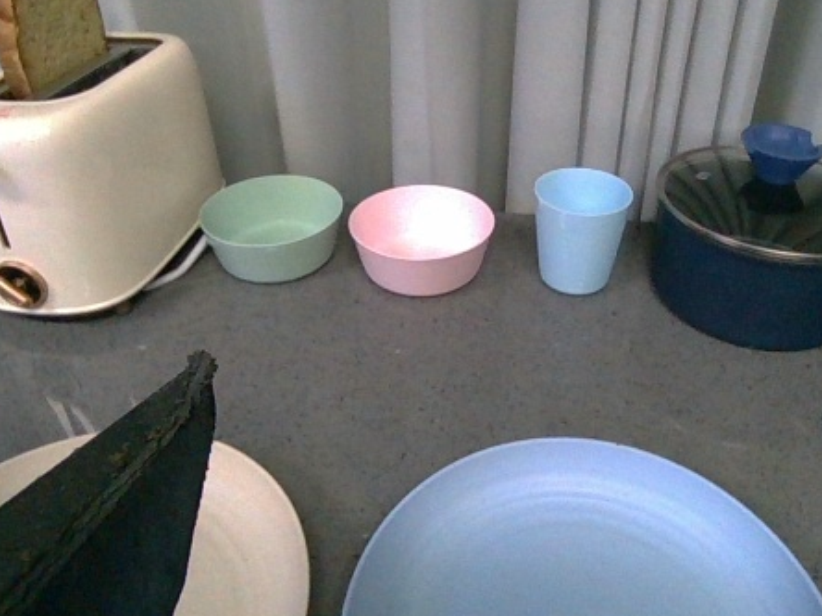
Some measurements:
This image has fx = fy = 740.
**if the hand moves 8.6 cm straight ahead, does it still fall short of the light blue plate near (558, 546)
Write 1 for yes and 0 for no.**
1

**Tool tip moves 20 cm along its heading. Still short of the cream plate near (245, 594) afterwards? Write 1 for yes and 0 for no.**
0

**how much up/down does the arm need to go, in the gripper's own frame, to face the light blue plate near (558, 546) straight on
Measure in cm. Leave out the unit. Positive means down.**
+27.2

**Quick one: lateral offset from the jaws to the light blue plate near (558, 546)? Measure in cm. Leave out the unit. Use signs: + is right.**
+4.6

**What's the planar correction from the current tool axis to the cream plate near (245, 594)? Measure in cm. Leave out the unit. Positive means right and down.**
(-10.9, +26.3)

